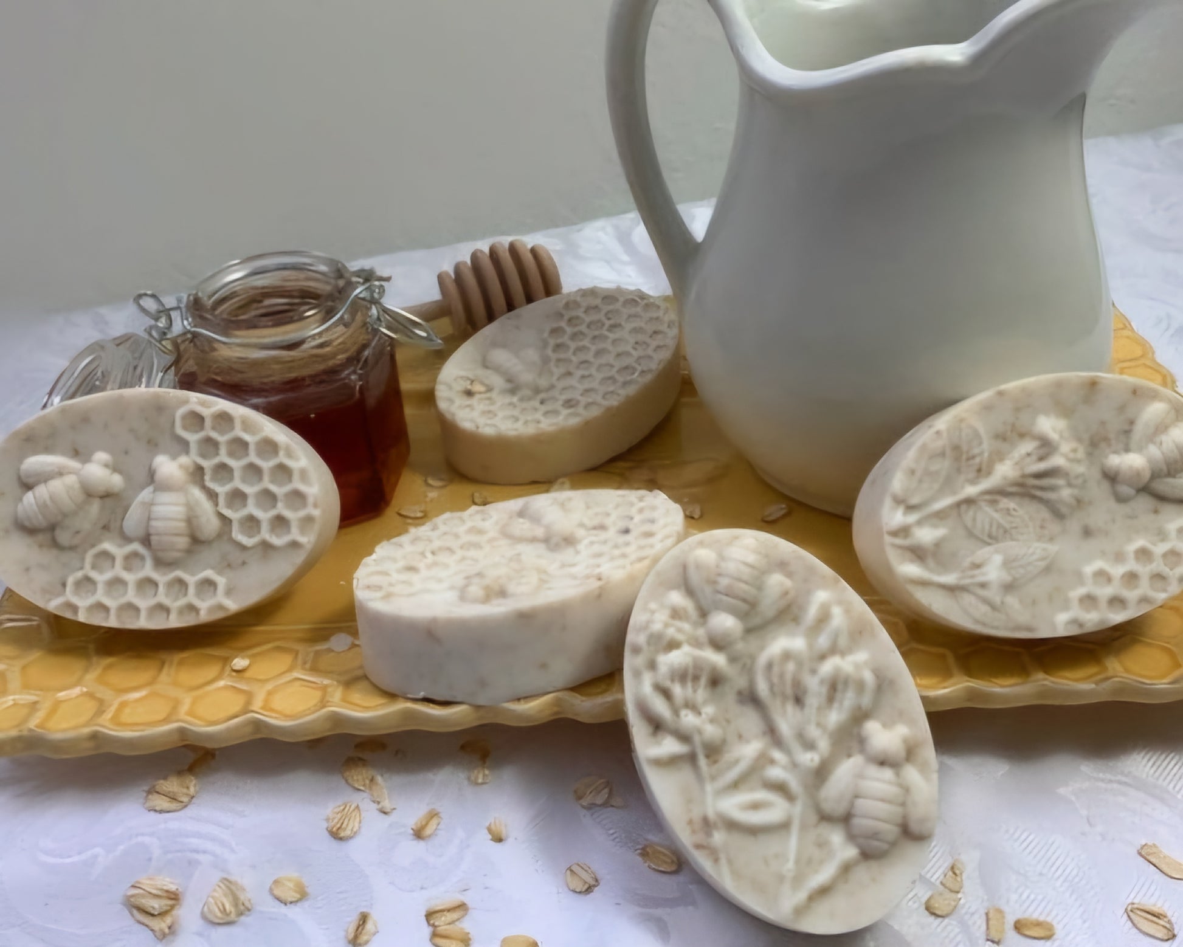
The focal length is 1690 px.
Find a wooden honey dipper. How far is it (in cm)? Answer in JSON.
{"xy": [492, 285], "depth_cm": 48.9}
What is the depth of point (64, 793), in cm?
37.7
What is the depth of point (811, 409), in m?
0.391
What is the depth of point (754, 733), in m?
0.349
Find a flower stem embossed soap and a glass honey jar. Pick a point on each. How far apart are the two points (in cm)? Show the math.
Flower stem embossed soap: pixel (777, 732), depth ≈ 34.7 cm
Glass honey jar: pixel (303, 360), depth ≈ 42.1 cm
Gap across the image ≈ 13.7 cm
Depth gap = 42.1 − 34.7 = 7.4 cm
Total distance = √(gap across the image² + depth gap²) = √(13.7² + 7.4²) = 15.6 cm
